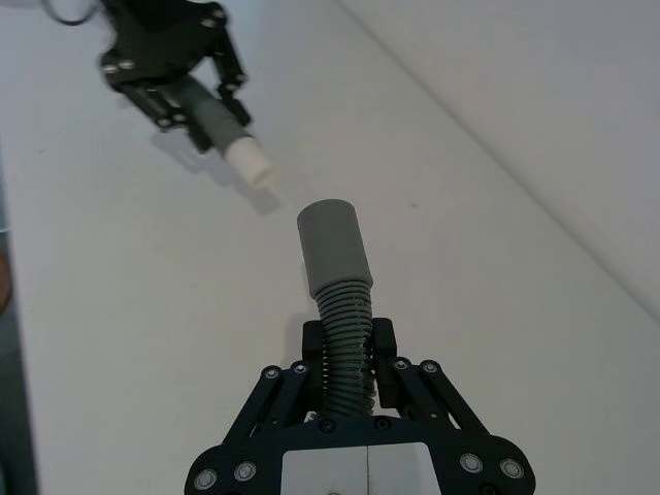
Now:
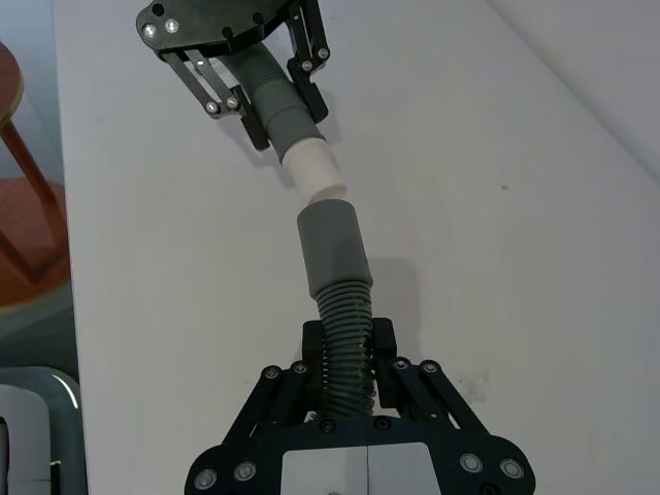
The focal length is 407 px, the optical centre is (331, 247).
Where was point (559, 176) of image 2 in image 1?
[459, 192]
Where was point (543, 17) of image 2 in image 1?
[437, 66]
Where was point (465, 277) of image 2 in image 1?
[386, 275]
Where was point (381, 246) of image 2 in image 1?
hidden
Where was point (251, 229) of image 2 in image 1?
[193, 238]
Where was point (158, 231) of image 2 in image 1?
[104, 242]
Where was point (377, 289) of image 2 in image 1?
hidden
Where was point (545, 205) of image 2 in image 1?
[448, 215]
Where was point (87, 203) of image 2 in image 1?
[31, 220]
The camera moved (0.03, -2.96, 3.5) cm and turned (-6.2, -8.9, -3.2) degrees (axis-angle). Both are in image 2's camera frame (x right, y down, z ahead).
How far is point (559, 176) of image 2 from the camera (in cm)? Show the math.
Same point in image 1: (459, 192)
Lens distortion: small
Corrected for the turn = (459, 192) rotated by (6.2, 8.9, 3.2) degrees = (541, 151)
Parallax in y = 151 - 176 = -25 px
Pixels from centre = 151 - 247 = -96 px
Depth = (focal length * move down - pixels from centre * move ahead) / parallax = (407 * (-2.96) - (-96) * 3.5) / (-25) = (-1204.72 - (-336)) / (-25) = -868.72 / (-25) = 34.7 cm
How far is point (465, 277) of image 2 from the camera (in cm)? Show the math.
Same point in image 1: (386, 275)
Lens distortion: small
Corrected for the turn = (386, 275) rotated by (6.2, 8.9, 3.2) degrees = (452, 236)
Parallax in y = 236 - 277 = -41 px
Pixels from centre = 236 - 247 = -11 px
Depth = (focal length * move down - pixels from centre * move ahead) / parallax = (407 * (-2.96) - (-11) * 3.5) / (-41) = (-1204.72 - (-38.5)) / (-41) = -1166.22 / (-41) = 28.4 cm
